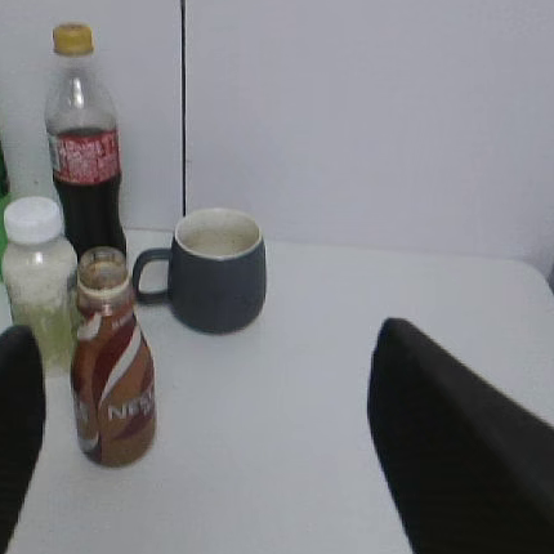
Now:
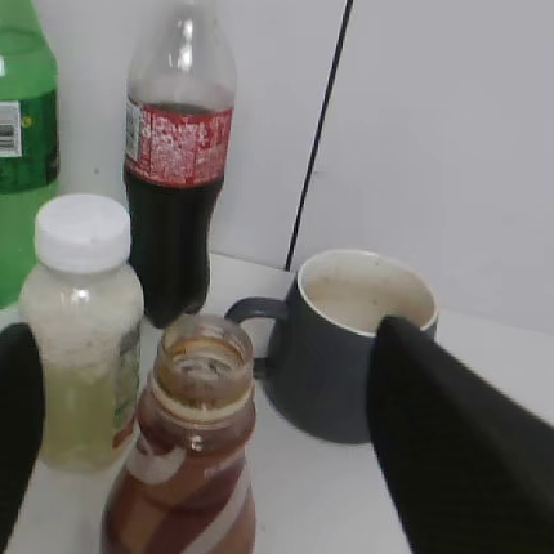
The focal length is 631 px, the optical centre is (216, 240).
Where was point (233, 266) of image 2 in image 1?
[144, 235]
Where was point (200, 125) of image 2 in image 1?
[96, 142]
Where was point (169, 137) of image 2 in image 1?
[78, 153]
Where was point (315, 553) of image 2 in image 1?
[206, 390]
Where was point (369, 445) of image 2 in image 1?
[241, 329]
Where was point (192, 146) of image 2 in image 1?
[93, 156]
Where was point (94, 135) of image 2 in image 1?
[31, 156]
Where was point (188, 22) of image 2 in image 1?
[76, 79]
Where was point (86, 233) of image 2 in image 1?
[34, 220]
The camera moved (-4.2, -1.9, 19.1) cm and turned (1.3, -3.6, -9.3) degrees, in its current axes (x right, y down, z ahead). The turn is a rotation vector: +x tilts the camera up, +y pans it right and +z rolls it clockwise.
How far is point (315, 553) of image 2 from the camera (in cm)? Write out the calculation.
In image 1: (206, 390)
Lens distortion: small
Without the rotation = (206, 390) rotated by (-1.3, 3.6, 9.3) degrees = (220, 405)
Shift in y = 405 - 553 = -148 px
Pixels from centre = 405 - 240 = 165 px
Depth = (focal length · move down - pixels from centre · move ahead) / shift = (631 · (-1.9) - 165 · 19.1) / (-148) = (-1198.9 - 3151.5) / (-148) = -4350.4 / (-148) = 29.4 cm
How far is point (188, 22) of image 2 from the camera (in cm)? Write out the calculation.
In image 1: (76, 79)
Lens distortion: small
Without the rotation = (76, 79) rotated by (-1.3, 3.6, 9.3) degrees = (144, 79)
Shift in y = 79 - 22 = 57 px
Pixels from centre = 79 - 240 = -161 px
Depth = (focal length · move down - pixels from centre · move ahead) / shift = (631 · (-1.9) - (-161) · 19.1) / 57 = (-1198.9 - (-3075.1)) / 57 = 1876.2 / 57 = 32.9 cm
